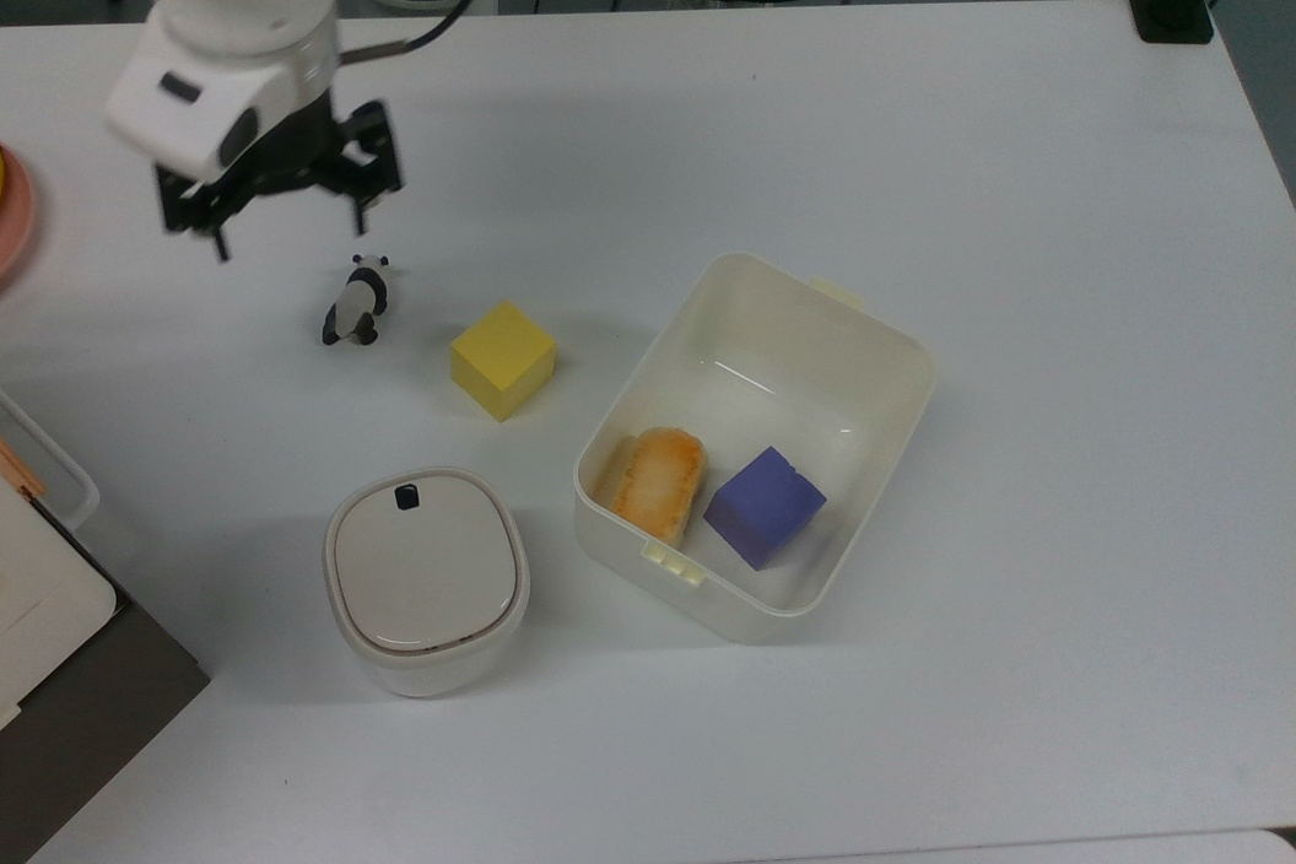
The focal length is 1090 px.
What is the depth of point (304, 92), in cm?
56.0
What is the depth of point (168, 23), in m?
0.520
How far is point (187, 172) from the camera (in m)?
0.535
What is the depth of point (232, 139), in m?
0.536
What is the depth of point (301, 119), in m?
0.586
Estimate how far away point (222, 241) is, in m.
0.704
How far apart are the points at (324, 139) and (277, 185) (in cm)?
6.2
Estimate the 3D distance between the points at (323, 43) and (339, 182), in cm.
13.1
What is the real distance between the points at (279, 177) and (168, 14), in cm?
15.5
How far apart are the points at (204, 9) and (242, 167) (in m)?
0.121
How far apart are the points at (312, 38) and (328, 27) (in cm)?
1.7
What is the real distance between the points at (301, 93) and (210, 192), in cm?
14.1
